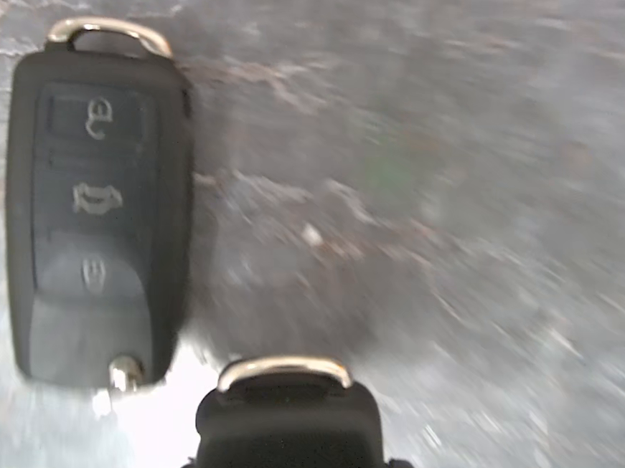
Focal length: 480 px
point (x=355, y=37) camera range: 10.0 cm
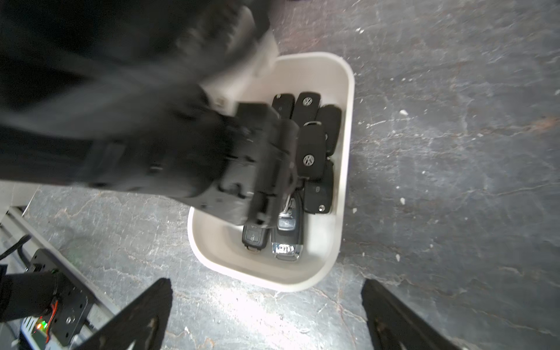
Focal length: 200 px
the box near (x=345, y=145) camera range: 18.9 cm
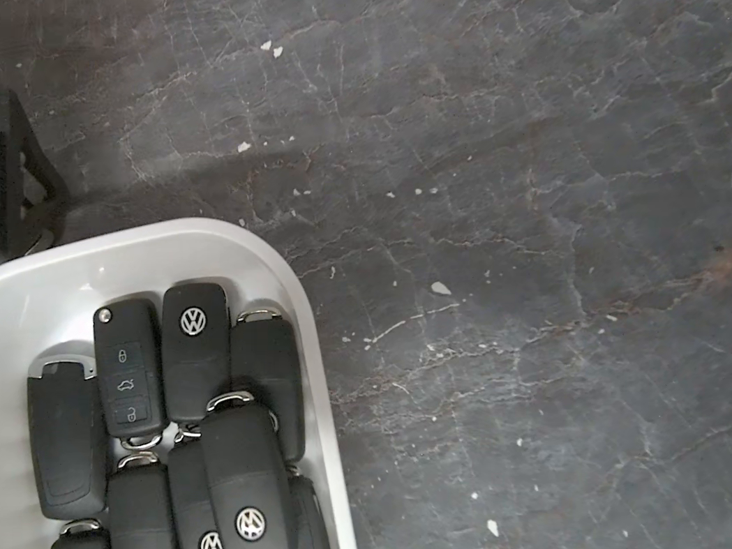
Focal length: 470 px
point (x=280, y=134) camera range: 25.1 cm
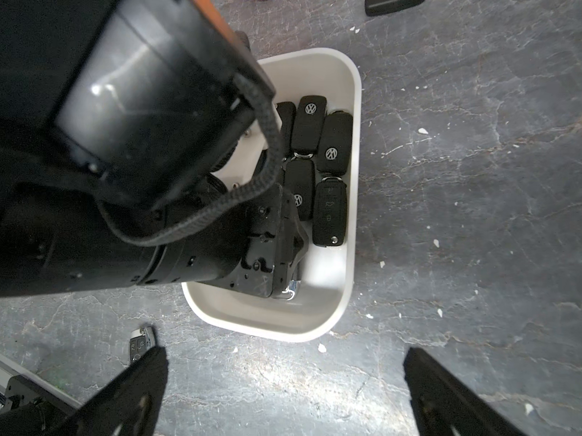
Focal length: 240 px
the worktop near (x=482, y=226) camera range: 21.6 cm
